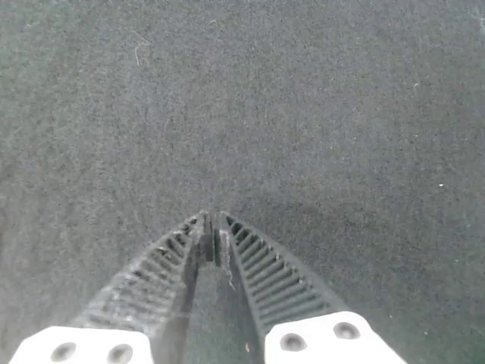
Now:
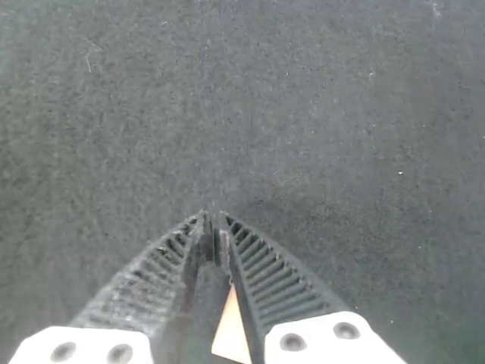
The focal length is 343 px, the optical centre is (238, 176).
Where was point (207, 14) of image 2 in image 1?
[255, 15]
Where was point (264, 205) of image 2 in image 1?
[302, 208]
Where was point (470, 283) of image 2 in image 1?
out of view
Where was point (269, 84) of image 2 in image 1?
[313, 88]
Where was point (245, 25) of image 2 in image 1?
[293, 28]
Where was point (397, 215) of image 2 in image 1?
[436, 227]
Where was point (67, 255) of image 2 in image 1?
[107, 245]
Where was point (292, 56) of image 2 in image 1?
[337, 61]
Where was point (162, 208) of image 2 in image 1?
[202, 204]
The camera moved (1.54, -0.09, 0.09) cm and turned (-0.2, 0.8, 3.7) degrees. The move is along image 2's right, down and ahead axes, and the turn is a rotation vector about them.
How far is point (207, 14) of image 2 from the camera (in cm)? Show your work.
Match in image 1: (255, 15)
Lens distortion: small
Without the rotation = (255, 15) rotated by (0.2, -0.8, -3.7) degrees = (240, 13)
Parallax in x = 240 - 207 = 33 px
Pixels from centre = 240 - 238 = 2 px
Depth = (focal length · move right - pixels from centre · move ahead) / parallax = (343 · 1.54 - 2 · 0.09) / 33 = (528.22 - 0.18) / 33 = 528.04 / 33 = 16.0 cm
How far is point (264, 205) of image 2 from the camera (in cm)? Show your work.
Match in image 1: (302, 208)
Lens distortion: small
Without the rotation = (302, 208) rotated by (0.2, -0.8, -3.7) degrees = (299, 203)
Parallax in x = 299 - 264 = 35 px
Pixels from centre = 299 - 238 = 61 px
Depth = (focal length · move right - pixels from centre · move ahead) / parallax = (343 · 1.54 - 61 · 0.09) / 35 = (528.22 - 5.49) / 35 = 522.73 / 35 = 14.9 cm
